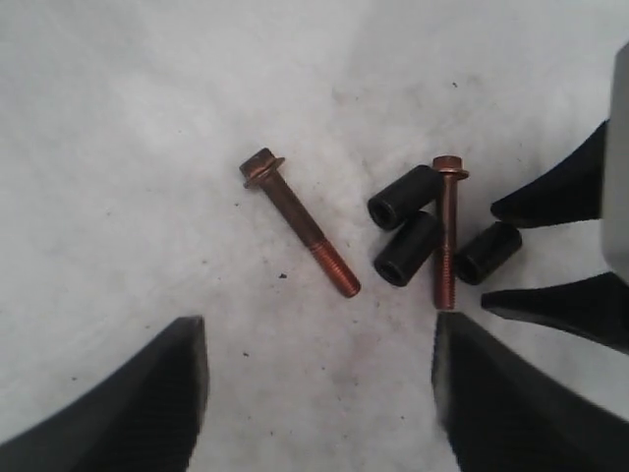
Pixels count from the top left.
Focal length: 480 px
### What distance is pixel x=15, y=39 from the camera at?
I'd say 17.7 centimetres.

### How far does pixel x=350, y=397 lie from the point of view of this shot?
It's about 20.4 centimetres away.

### Does pixel x=323, y=237 sit beyond the 50 centimetres mark from the camera?
No

### Guess how far pixel x=500, y=373 is from the lens.
The depth is 8.7 centimetres.

### How far from pixel x=350, y=397 is pixel x=389, y=98?
Close to 14.1 centimetres.

### How far from the camera would you say pixel x=418, y=107 is?
It's about 24.7 centimetres away.

### Give me the range from the camera to pixel x=566, y=280.
Maybe 26.5 centimetres.

### What's the distance to pixel x=389, y=98 from the camera position?
Somewhere near 24.0 centimetres.

